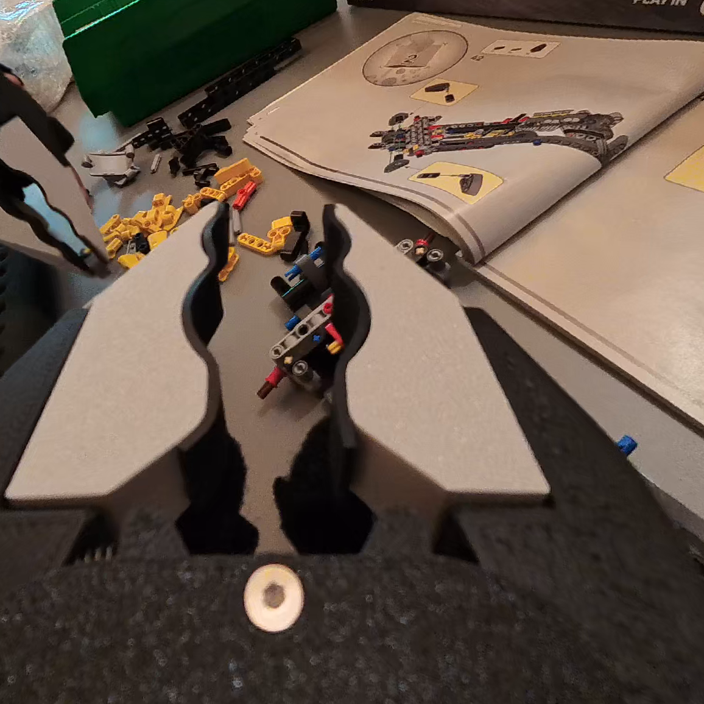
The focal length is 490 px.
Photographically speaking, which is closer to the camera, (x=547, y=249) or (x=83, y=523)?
(x=83, y=523)

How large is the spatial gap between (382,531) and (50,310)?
13.06 inches

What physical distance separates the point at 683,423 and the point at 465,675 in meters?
0.18

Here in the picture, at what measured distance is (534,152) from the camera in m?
0.25

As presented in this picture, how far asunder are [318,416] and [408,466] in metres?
0.16

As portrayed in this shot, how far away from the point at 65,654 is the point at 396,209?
0.28 meters

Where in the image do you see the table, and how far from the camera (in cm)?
(243,402), 24.7 cm

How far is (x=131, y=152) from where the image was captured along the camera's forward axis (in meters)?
0.38

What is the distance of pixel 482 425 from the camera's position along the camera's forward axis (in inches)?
3.08

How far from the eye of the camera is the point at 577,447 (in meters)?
0.08

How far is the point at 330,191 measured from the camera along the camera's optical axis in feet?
1.04

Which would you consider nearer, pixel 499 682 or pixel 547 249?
pixel 499 682

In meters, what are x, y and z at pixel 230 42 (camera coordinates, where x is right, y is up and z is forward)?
(-0.122, 0.317, 0.440)

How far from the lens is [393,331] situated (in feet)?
0.30

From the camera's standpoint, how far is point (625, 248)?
238 mm

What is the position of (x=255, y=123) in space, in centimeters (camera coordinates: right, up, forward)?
(-8.2, 19.7, 38.6)

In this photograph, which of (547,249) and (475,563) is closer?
(475,563)

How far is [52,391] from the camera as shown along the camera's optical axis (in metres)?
0.07
